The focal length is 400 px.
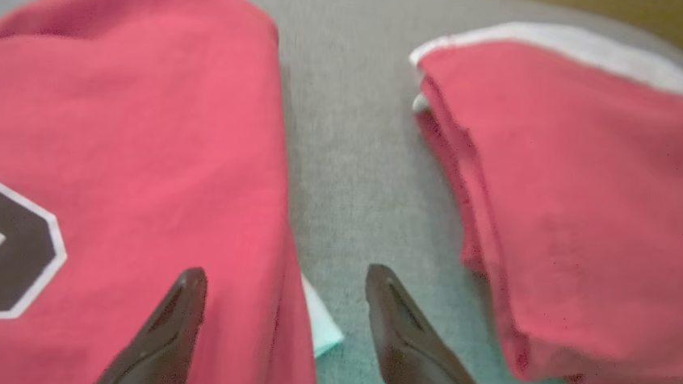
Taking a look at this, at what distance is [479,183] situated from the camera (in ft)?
0.42

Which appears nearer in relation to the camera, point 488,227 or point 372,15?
point 488,227

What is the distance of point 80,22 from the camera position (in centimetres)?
16.2

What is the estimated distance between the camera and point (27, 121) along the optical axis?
4.99 inches

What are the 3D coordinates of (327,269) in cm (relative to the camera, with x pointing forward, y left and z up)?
(14.0, 0.5, -2.8)

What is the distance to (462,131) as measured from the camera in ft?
0.48

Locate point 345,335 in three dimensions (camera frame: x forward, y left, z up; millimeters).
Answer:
(128, -1, -47)

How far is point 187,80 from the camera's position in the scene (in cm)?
15.3

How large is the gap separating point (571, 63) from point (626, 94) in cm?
2.4

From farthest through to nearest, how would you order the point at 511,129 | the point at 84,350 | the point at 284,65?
the point at 284,65 → the point at 511,129 → the point at 84,350

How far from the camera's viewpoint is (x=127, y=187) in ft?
0.41

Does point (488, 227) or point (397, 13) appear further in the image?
point (397, 13)

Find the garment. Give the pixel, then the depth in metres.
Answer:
(85, 127), 0.133 metres

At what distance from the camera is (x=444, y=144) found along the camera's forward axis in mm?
177

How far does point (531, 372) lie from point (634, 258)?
0.129ft

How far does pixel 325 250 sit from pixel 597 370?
0.09m

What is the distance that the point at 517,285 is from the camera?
115 millimetres

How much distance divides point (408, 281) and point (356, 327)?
0.03 meters
